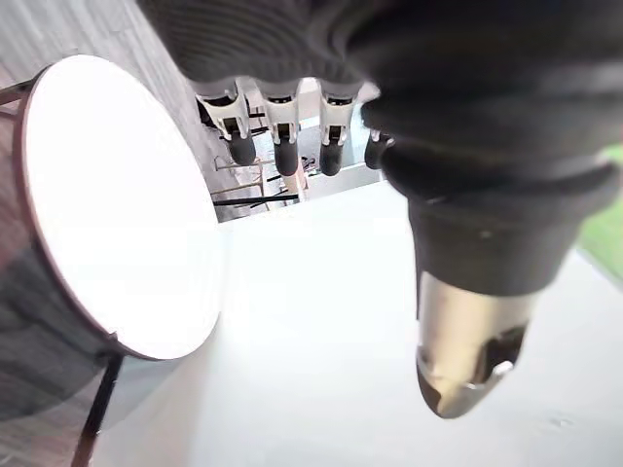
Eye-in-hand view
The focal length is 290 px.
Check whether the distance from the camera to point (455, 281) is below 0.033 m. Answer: no
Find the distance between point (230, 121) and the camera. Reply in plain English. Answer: Point (230, 121) has a depth from the camera of 0.141 m.
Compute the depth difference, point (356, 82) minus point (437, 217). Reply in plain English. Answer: The extra depth of point (356, 82) over point (437, 217) is 0.021 m.
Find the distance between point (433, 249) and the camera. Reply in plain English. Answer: The picture puts point (433, 249) at a depth of 0.069 m.
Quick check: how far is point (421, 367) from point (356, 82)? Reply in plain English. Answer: Taking depth into account, point (421, 367) and point (356, 82) are 0.087 m apart.
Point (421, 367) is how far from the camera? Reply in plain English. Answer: Measured from the camera, point (421, 367) is 0.091 m away.
